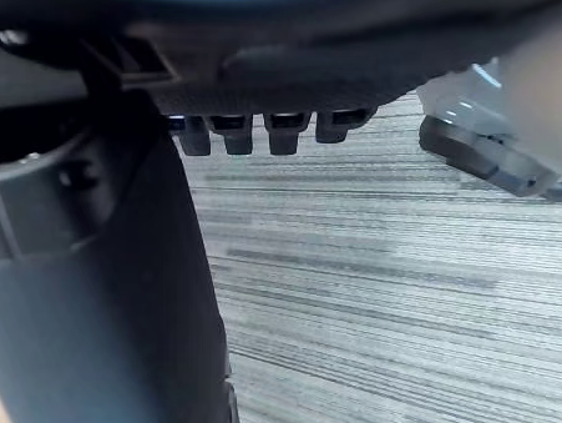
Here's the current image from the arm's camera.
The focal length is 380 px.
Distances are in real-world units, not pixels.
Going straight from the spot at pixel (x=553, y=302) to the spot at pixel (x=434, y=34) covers 613 mm.
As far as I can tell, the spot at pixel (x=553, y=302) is 539 mm from the camera.
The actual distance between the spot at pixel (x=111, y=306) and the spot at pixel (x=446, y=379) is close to 649 mm.
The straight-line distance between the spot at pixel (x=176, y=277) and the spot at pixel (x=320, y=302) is 633 mm.
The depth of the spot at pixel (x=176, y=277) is 59 mm.
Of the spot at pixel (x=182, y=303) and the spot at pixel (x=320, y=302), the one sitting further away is the spot at pixel (x=320, y=302).
